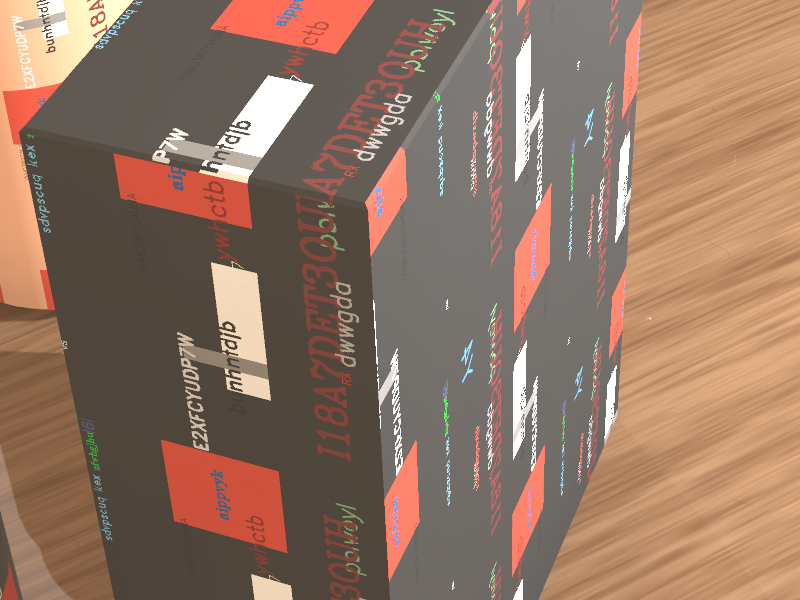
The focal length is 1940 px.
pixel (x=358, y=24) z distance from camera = 34.2 centimetres
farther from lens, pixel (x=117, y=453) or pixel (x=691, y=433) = Pixel (x=691, y=433)
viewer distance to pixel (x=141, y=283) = 33.6 centimetres
